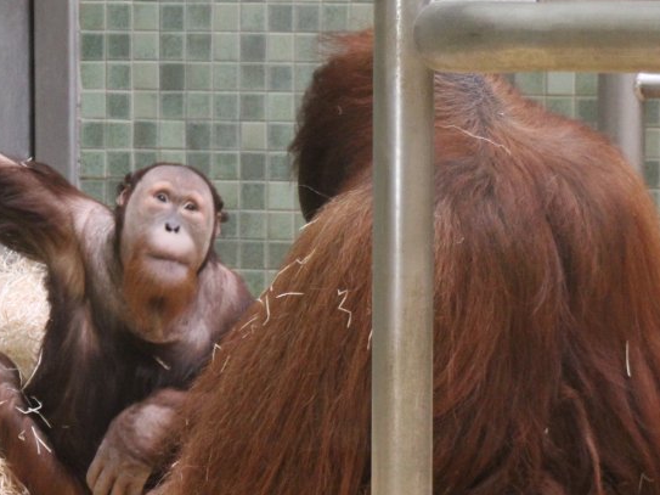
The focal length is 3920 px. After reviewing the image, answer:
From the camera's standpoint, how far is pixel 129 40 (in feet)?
24.1

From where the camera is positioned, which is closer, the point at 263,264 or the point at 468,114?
the point at 468,114

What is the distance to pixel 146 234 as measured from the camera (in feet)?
19.2

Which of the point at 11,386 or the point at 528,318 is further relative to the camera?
the point at 11,386

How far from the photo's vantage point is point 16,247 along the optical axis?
613 centimetres

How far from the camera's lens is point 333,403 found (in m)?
4.54

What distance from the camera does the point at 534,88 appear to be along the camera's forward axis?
23.1 feet

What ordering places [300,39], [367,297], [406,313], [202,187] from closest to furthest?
[406,313] < [367,297] < [202,187] < [300,39]

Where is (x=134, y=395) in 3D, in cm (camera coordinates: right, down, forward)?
(-30, 23, 607)

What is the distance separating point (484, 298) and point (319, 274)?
0.20 metres

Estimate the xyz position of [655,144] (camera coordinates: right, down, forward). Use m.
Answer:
(0.57, -0.18, 6.89)

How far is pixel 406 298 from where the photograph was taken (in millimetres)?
3673

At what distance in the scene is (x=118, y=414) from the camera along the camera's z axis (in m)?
6.01

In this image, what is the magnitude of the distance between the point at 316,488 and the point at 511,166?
19.2 inches

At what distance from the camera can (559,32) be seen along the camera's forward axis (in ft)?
11.1

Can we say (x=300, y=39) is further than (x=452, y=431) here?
Yes

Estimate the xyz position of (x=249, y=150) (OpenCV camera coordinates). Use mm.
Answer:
(-149, -180, 7275)

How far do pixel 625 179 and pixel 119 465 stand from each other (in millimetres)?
1184

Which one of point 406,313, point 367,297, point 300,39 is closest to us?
point 406,313

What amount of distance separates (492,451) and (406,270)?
1.01 meters

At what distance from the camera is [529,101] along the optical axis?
17.3 ft

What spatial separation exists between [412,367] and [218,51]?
12.0 ft

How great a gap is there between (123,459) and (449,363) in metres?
1.37
